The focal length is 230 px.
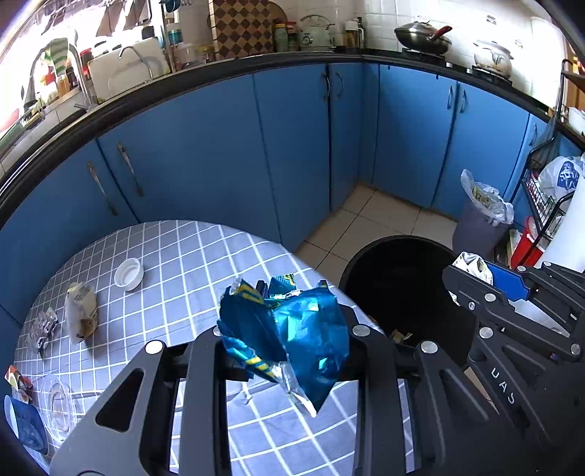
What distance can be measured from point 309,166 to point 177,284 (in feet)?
2.252

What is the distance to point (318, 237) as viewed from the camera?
1.056 metres

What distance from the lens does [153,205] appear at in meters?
0.383

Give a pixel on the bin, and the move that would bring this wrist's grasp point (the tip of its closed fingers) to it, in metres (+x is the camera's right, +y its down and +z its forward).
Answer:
(395, 278), offset (0.184, 0.041, 0.238)

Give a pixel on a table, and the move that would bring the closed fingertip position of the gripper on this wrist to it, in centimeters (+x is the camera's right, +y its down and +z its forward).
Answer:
(190,256), offset (-10.9, -1.3, 9.5)

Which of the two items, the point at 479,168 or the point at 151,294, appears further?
the point at 479,168

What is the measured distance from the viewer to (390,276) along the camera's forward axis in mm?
362

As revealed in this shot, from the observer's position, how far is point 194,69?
1.085ft

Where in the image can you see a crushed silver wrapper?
(42,328)

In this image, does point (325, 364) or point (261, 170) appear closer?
point (325, 364)

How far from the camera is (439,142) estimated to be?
2.695ft

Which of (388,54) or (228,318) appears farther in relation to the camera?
(388,54)

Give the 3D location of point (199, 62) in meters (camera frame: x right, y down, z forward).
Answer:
(-0.373, -0.702, 0.658)

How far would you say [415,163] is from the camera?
980 mm

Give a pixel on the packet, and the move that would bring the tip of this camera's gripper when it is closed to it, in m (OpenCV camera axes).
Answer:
(472, 266), offset (0.120, -0.015, -0.017)

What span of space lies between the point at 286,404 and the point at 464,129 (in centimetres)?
113.0

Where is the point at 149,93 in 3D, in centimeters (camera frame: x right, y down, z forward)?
(-25.1, -25.1, 28.0)

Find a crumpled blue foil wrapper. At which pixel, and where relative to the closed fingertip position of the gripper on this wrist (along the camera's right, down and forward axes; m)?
[293,330], offset (0.001, -0.007, -0.066)

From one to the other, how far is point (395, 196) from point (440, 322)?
103.8 centimetres

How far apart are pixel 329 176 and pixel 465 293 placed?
90.5 centimetres

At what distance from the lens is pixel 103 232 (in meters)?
0.304

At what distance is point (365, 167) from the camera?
1.197m

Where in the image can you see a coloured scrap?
[15, 379]
